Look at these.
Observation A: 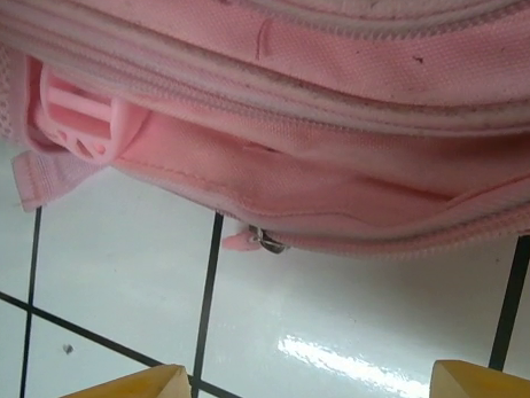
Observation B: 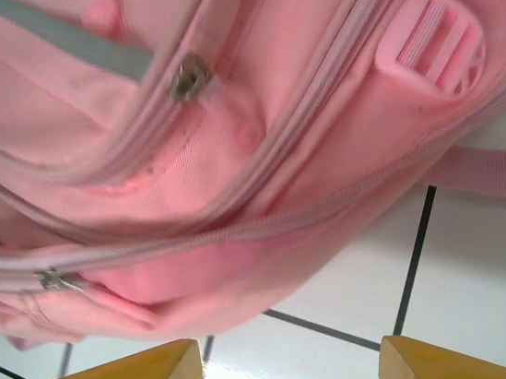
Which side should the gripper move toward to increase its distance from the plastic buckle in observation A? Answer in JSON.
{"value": "right"}

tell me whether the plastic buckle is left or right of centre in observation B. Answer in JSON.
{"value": "right"}

